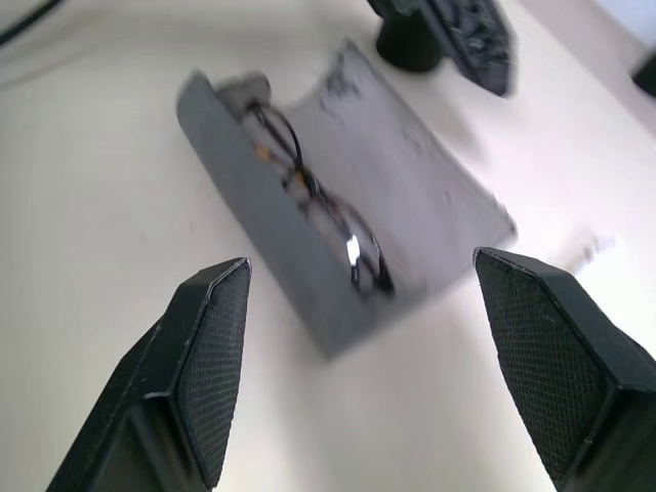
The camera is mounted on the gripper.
What's the range from the camera to the point at (580,445) in mm? Reply in plain English. Answer: Judging by eye, the point at (580,445) is 62 mm from the camera.
How far does the point at (243,316) lie from the point of view of this shot in mm? Reply in plain English. Answer: Looking through the camera, the point at (243,316) is about 97 mm away.
Give me the depth of the point at (306,177). I need it in mm. Reply in plain English. Answer: The range from the camera to the point at (306,177) is 218 mm.
Which is the more distant of the point at (250,229) and the point at (531,308)? Reply in plain English. Answer: Measured from the camera, the farther of the point at (250,229) and the point at (531,308) is the point at (250,229).
Which is further off, the point at (517,375) or the point at (378,341)? Reply in plain English. Answer: Between the point at (378,341) and the point at (517,375), the one that lies farther from the camera is the point at (378,341).
